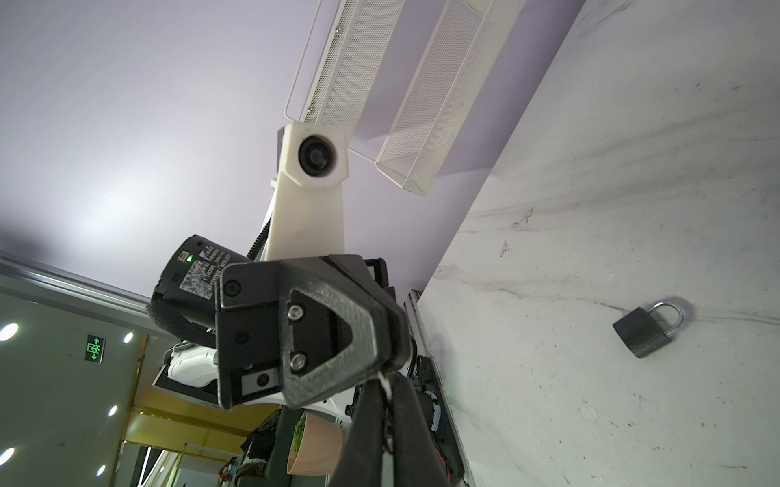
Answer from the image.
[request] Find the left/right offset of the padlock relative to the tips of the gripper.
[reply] right 22.5 cm
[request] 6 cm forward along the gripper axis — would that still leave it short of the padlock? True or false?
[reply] true
